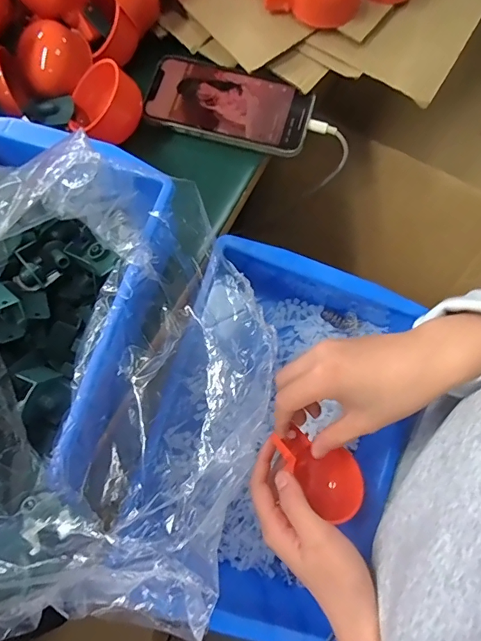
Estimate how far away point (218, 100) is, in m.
0.389
